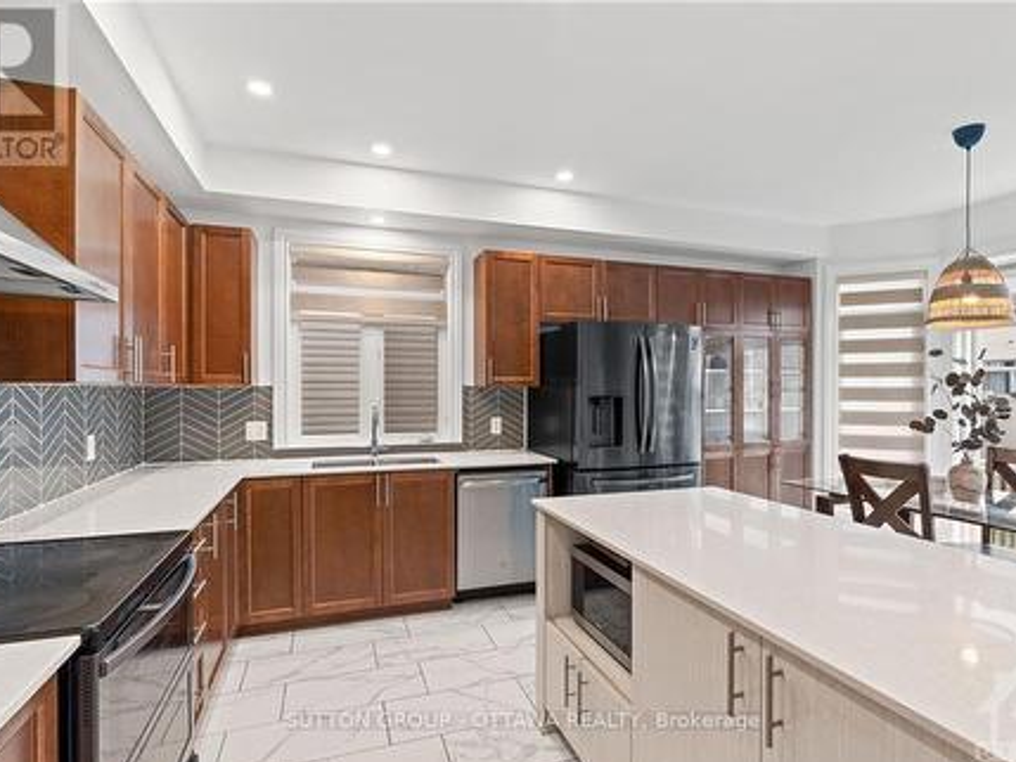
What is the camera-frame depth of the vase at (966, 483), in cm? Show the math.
Edges: (967, 456), (966, 503)
Actual size across the line of sight ~ 24.0 cm
Size in the image = sqrt((967 - 966)**2 + (503 - 456)**2) = 47 px
Focal length ~ 580 px
Distance = focal length * actual size / size in the image = 580 * 24.0 / 47 = 296.2 cm
